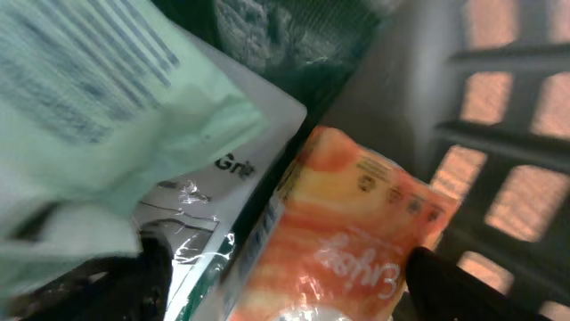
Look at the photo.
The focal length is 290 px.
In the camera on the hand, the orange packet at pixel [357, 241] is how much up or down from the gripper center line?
Roughly 1.4 cm up.
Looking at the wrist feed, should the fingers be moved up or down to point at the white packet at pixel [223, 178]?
Looks like up.
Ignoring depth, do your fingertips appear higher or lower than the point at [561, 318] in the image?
In the image, the fingertips appear higher than the point at [561, 318].
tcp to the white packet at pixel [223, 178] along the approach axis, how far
Approx. 0.5 cm.
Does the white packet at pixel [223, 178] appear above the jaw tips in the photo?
Yes.
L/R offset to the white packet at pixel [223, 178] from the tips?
Just about 1.8 cm to the left.
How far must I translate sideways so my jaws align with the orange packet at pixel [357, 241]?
Close to 2.2 cm to the right.
